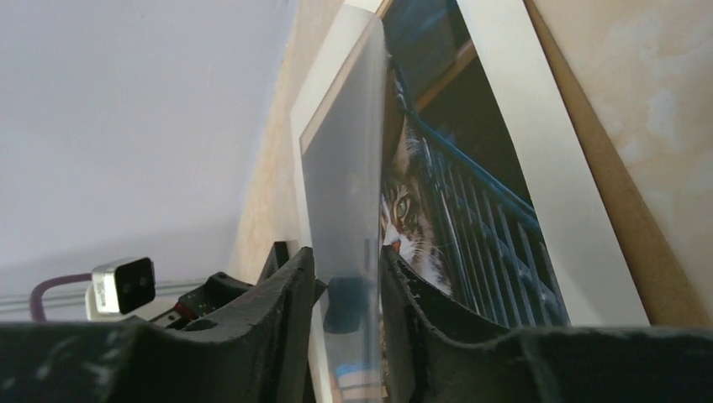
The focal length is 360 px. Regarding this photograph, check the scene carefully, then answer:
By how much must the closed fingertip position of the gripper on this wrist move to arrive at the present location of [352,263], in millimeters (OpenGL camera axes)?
(1, -27, -140)

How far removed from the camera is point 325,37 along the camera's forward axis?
0.344m

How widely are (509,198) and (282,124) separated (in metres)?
0.377

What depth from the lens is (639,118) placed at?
0.364ft

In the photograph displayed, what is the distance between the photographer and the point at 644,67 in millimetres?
110

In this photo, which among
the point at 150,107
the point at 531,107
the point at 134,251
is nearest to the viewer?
the point at 531,107

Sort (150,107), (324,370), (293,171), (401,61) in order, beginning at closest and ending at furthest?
(401,61) < (324,370) < (293,171) < (150,107)

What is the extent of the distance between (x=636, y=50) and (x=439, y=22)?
106mm

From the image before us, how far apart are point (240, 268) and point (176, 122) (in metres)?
0.351

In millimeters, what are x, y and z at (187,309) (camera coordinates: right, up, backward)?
(-150, -94, -320)

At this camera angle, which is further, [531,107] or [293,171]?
[293,171]

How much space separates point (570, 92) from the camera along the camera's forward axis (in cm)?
13.1

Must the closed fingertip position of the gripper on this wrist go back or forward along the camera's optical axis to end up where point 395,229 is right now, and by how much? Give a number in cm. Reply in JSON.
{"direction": "forward", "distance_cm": 8.3}

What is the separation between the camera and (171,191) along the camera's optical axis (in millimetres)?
692

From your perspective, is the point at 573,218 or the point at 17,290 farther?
the point at 17,290

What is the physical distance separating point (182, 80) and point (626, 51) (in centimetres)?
52.1

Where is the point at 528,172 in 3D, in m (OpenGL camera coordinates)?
(0.069, 0.013, -0.146)

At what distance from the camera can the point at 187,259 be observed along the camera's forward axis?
92.7 centimetres

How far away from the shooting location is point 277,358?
63 millimetres

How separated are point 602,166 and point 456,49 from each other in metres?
0.095

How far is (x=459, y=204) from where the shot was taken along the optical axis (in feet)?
0.594

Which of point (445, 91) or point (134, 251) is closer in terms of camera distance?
point (445, 91)

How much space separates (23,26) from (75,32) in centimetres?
4.6

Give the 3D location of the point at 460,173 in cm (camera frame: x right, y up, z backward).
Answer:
(5.1, 1.5, -18.0)

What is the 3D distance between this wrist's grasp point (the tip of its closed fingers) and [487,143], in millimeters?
81

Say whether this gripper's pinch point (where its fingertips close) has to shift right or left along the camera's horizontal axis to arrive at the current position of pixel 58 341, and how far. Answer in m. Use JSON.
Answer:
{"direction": "left", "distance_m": 0.023}

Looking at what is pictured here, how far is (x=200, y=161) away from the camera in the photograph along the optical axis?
25.24 inches
